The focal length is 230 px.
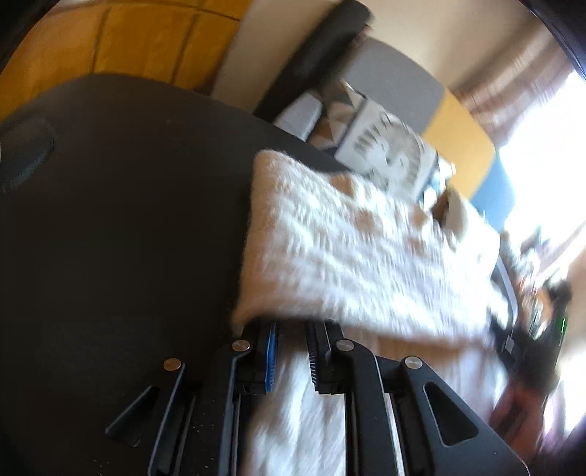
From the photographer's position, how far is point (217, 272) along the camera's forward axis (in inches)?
5.41

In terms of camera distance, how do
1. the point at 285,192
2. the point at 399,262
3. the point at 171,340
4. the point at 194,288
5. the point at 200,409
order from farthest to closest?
the point at 399,262, the point at 285,192, the point at 194,288, the point at 171,340, the point at 200,409

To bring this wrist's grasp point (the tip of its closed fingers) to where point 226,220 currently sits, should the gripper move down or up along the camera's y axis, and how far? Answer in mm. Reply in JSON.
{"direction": "up", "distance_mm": 51}

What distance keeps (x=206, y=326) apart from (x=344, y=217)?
0.413 feet

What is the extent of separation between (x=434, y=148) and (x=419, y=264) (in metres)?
0.722

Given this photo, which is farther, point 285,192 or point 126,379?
point 285,192

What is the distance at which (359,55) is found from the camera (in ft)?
1.873

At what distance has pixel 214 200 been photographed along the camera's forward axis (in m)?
0.173

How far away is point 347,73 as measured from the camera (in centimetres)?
61.5

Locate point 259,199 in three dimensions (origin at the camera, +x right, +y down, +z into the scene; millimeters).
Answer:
(-20, -28, 145)

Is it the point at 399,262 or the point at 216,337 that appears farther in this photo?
the point at 399,262

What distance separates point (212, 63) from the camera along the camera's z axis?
2.547 feet

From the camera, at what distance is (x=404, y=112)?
0.647m

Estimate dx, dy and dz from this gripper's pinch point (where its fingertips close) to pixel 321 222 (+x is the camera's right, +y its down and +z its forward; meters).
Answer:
(0.021, -0.048, 0.020)

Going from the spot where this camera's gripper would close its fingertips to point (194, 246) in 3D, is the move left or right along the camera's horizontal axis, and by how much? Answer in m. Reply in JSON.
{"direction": "left", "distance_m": 0.064}

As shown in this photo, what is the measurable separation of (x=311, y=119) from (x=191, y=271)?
46.5 cm

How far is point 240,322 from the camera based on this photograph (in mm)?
99

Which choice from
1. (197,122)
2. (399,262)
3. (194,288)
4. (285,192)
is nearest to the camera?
(194,288)

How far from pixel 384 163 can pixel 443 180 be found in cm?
27.4

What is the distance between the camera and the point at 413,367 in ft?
0.201

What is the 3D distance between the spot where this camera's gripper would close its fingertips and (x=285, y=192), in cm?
7.1

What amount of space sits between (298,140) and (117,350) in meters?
0.330

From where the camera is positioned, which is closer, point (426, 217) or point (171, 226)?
point (171, 226)

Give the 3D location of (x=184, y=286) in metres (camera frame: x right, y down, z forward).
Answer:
(-0.063, 0.026, 0.121)

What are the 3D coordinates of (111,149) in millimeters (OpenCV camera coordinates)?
(-170, -88, 148)

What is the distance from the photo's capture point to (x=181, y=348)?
9.9 centimetres

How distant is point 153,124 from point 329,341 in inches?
10.65
